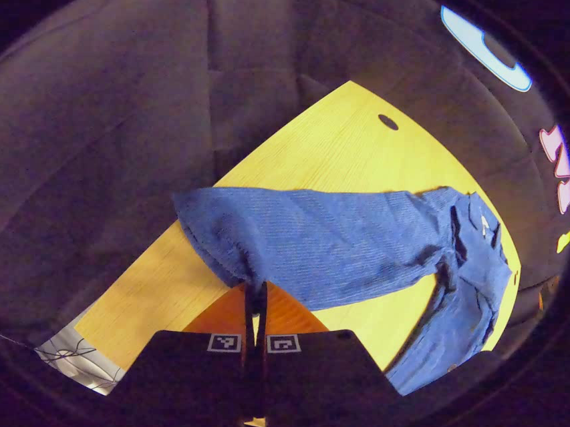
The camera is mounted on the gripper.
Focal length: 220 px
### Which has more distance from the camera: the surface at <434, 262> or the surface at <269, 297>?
Looks like the surface at <434, 262>.

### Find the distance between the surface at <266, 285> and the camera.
I'd say 13.4 cm.

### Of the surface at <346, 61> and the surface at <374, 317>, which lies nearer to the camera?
The surface at <374, 317> is closer to the camera.

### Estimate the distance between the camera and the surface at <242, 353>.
The surface at <242, 353> sits about 6.1 cm away.

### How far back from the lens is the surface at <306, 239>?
Roughly 21.1 cm from the viewpoint.

